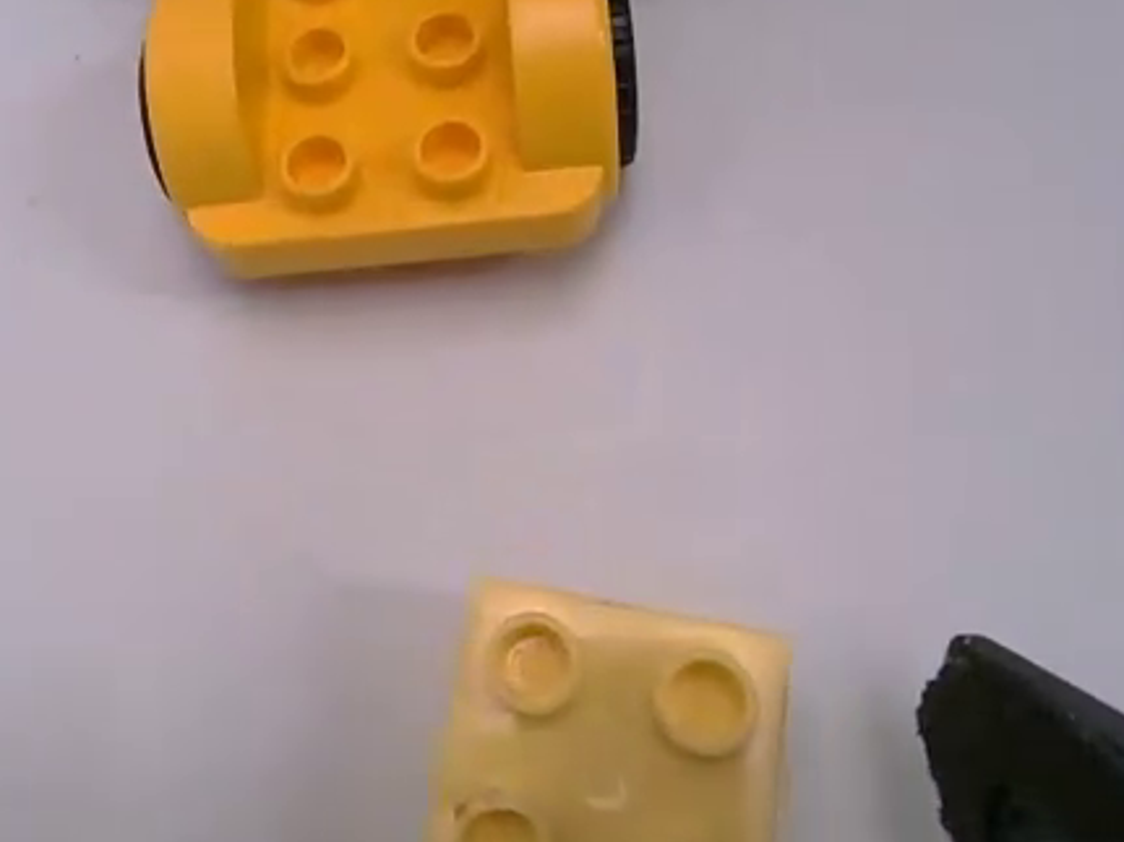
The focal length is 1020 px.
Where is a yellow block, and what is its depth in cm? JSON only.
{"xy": [611, 752], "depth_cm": 9.5}
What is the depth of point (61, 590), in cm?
13.0
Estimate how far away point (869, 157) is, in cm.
13.8
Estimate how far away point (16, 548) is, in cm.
13.3
